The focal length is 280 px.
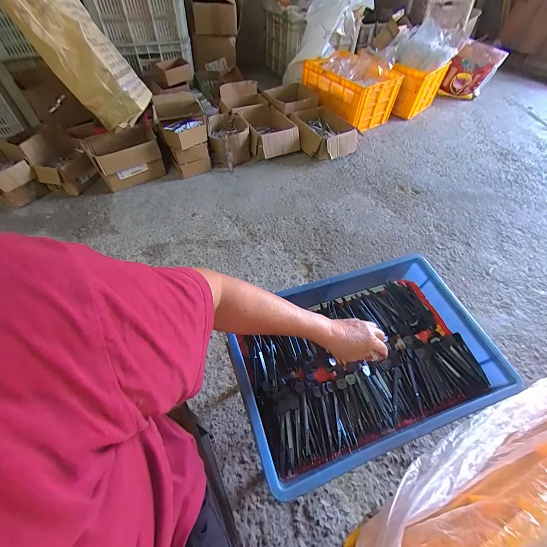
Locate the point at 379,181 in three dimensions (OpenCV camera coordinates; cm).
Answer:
(50.0, -43.6, 131.3)

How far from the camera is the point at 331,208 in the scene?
1213 mm

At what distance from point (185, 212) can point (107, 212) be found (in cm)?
30.1

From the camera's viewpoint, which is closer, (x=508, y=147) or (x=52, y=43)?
(x=52, y=43)

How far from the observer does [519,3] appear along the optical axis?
1.679m

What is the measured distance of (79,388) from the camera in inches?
6.29

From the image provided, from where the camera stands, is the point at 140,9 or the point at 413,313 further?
the point at 140,9

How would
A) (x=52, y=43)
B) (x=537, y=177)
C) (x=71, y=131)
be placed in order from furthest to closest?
(x=537, y=177), (x=71, y=131), (x=52, y=43)

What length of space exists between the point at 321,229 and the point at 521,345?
76.3 centimetres

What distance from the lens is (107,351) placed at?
6.91 inches

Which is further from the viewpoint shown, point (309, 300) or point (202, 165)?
point (202, 165)

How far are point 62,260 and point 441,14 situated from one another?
7.235 ft

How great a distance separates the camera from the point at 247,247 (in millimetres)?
1087

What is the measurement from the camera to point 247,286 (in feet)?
1.195

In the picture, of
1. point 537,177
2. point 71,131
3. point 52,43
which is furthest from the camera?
point 537,177

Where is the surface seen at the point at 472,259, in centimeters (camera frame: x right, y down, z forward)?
(76.0, -5.5, 106.1)

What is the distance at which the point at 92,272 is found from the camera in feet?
0.576

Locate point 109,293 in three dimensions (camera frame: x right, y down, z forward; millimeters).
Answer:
(-106, 13, 181)

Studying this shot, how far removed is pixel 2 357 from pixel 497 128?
2126mm

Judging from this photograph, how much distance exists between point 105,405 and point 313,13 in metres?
1.677

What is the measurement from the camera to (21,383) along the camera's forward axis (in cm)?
13.4

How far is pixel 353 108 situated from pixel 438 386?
1.368 meters

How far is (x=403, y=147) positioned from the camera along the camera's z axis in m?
1.448
